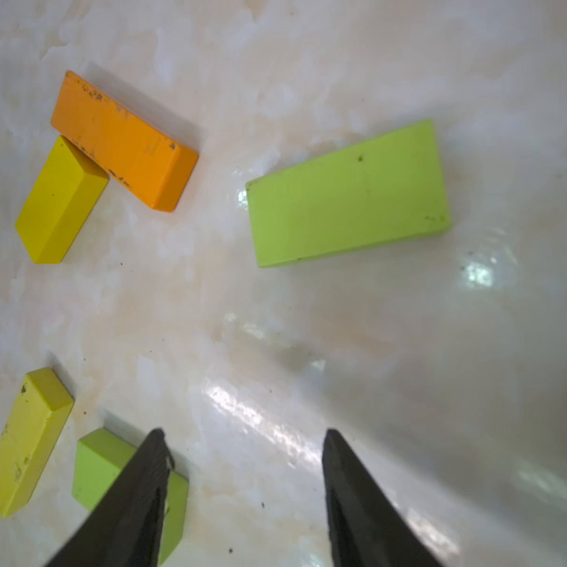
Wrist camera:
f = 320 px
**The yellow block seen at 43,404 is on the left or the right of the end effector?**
left

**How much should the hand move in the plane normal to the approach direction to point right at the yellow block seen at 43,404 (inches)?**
left 4.5 in and down 1.9 in

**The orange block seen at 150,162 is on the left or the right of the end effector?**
left

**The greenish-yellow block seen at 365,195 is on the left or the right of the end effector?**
right

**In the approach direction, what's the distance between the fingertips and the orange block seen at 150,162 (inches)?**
3.0 in

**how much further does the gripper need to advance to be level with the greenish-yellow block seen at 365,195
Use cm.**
3.5 cm

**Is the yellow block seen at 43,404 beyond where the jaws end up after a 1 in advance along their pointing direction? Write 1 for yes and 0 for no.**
1

